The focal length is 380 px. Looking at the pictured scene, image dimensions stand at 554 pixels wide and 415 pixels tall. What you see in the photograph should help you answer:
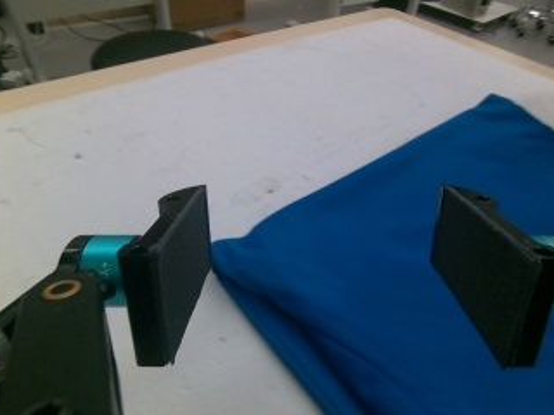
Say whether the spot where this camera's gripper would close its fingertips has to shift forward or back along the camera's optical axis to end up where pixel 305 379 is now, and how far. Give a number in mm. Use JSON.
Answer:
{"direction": "forward", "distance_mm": 67}

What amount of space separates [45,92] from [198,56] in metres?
0.162

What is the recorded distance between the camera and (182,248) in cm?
8.8

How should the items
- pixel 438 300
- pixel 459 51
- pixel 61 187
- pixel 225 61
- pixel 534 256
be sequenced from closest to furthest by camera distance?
pixel 534 256 < pixel 438 300 < pixel 61 187 < pixel 225 61 < pixel 459 51

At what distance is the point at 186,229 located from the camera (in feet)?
0.294

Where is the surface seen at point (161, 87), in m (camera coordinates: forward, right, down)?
(0.374, -0.113, -0.119)

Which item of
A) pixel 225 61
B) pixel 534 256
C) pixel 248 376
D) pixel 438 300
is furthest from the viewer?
pixel 225 61

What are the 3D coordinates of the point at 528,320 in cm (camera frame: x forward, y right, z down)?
(7.3, 5.0, 2.3)

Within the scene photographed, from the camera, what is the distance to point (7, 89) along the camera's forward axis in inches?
59.55

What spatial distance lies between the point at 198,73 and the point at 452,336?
0.343m

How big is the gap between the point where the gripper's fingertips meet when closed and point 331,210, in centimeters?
15.2

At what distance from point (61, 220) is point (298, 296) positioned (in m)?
0.160

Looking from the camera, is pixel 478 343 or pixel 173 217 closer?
pixel 173 217

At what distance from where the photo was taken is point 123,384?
175 millimetres

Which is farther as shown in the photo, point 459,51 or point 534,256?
point 459,51

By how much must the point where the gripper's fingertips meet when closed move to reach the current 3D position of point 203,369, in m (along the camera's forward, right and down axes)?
(0.071, -0.049, 0.076)

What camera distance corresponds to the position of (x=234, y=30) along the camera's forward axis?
80.87 inches

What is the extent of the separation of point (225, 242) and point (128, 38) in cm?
101.3

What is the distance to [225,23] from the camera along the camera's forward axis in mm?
2156

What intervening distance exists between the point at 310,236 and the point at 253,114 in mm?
157

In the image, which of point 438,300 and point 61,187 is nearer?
point 438,300

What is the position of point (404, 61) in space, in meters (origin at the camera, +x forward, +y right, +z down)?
(0.465, 0.160, -0.184)

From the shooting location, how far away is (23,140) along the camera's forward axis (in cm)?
30.0

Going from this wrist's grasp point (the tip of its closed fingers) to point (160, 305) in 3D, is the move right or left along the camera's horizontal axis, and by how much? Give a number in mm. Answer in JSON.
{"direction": "left", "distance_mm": 37}

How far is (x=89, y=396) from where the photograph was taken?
0.156 ft

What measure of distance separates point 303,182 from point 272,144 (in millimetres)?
53

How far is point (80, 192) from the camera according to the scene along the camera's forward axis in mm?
263
